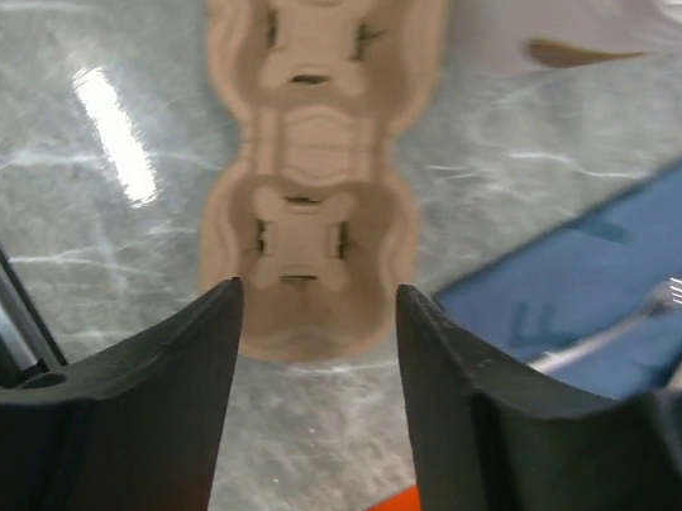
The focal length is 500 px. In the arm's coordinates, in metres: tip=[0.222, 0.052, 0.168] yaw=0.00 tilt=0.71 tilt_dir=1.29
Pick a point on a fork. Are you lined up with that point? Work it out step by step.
Fork: pixel (677, 294)
Going straight down, the gripper lands at: (273, 220)
Gap right in the image ≈ 0.294 m
Gap up in the image ≈ -0.065 m
Image right, in the arm's axes = (cos(yaw), sin(yaw)) = (cos(0.00), sin(0.00)) = (1.000, 0.000)
Image up, in the arm's axes = (-sin(yaw), cos(yaw)) = (0.000, 1.000)
Move = gap right * image right + gap up * image up = 0.294 * (1.000, 0.000) + (-0.065) * (0.000, 1.000) = (0.294, -0.065) m
Target = tip + move = (0.222, 0.052) + (0.294, -0.065) = (0.516, -0.013) m
Distance to move = sqrt(0.294^2 + (-0.065)^2) = 0.301 m
Lined up (within 0.02 m)? 0.301 >= 0.02, so no
